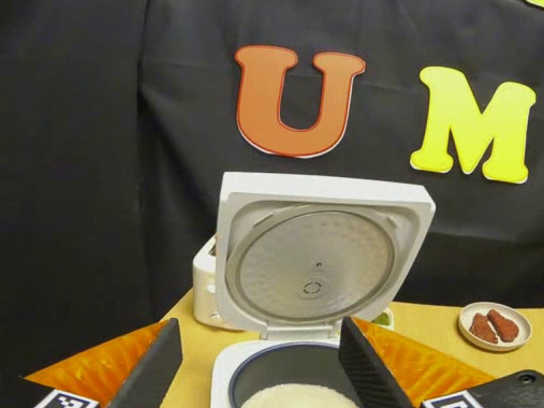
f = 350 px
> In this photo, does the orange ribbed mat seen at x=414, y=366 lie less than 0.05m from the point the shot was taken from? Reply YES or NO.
NO
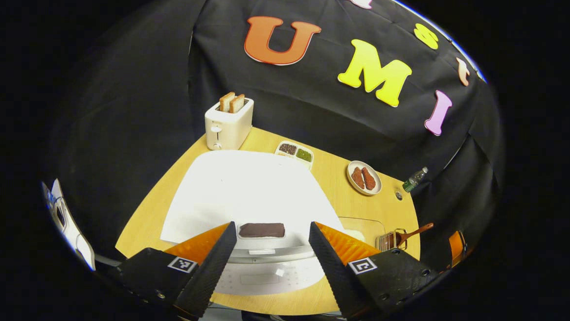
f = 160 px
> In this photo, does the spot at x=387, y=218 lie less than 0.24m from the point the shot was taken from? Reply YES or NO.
NO
